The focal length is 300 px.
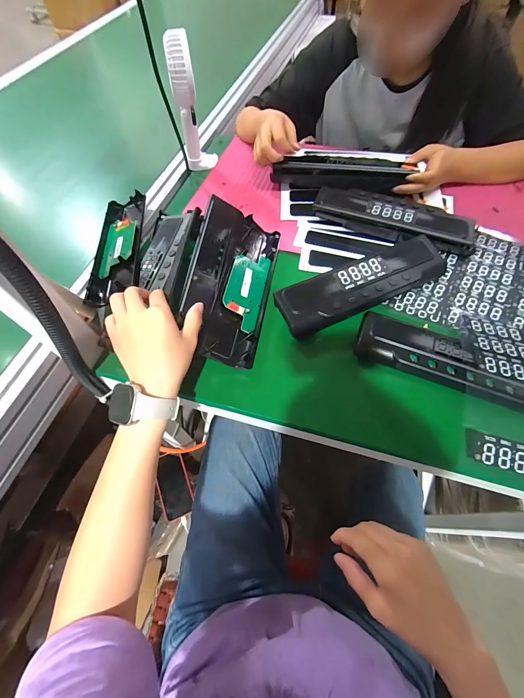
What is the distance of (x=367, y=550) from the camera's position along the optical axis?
299mm

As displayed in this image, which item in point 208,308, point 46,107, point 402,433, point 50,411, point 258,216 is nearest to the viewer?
point 402,433

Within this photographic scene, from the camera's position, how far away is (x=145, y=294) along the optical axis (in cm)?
35.4

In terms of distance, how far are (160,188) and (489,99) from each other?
25.75 inches

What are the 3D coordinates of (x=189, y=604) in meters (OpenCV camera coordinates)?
(-0.102, 0.363, 0.428)

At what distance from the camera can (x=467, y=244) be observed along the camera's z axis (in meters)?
0.458

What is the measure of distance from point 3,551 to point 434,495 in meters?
1.234

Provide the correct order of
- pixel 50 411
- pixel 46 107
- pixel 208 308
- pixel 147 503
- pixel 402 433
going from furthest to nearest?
1. pixel 46 107
2. pixel 50 411
3. pixel 208 308
4. pixel 402 433
5. pixel 147 503

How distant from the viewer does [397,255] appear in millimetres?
432

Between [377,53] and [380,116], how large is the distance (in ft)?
0.407

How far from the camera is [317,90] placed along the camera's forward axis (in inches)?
24.94

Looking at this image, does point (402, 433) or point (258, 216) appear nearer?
point (402, 433)

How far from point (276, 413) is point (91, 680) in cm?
25.5

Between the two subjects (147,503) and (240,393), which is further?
(240,393)

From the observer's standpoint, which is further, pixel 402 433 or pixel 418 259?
pixel 418 259

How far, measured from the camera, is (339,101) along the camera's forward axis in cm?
63.5

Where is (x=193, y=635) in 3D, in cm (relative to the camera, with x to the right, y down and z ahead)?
(-8.7, 36.5, 38.5)

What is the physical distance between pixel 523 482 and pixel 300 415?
240mm

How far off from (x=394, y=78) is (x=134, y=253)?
1.809 feet

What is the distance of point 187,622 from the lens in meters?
0.418

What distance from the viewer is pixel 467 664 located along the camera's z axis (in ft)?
0.840

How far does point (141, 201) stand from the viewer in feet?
1.767

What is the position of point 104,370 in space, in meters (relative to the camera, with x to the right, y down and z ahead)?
(-0.212, 0.029, 0.407)
